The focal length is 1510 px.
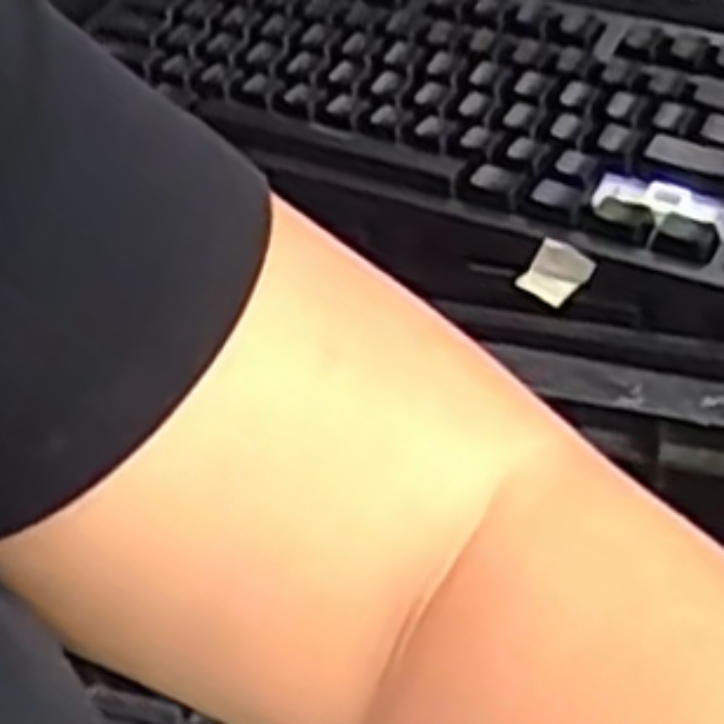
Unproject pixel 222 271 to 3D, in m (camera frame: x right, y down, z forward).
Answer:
(-0.023, -0.015, 0.259)

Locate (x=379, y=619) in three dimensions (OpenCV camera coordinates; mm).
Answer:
(3, 45, 264)

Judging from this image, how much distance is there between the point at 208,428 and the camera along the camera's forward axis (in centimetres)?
24.9

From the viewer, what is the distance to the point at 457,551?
0.859ft

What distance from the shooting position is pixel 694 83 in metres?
0.580

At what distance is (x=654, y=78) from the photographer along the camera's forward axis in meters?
0.584

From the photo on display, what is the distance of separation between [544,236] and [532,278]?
0.016 m

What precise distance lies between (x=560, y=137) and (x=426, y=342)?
29.5 cm

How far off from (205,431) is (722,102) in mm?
379

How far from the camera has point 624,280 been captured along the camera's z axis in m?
0.525

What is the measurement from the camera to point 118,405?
245mm

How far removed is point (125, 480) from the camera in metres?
0.252

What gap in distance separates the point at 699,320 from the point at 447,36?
17.9cm

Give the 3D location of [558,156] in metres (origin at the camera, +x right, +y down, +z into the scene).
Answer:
(0.073, -0.077, 0.561)

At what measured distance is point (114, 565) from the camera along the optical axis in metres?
0.260

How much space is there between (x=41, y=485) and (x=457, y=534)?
2.75 inches

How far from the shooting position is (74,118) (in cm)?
25.7

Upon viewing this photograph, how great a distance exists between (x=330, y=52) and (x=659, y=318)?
18.6cm
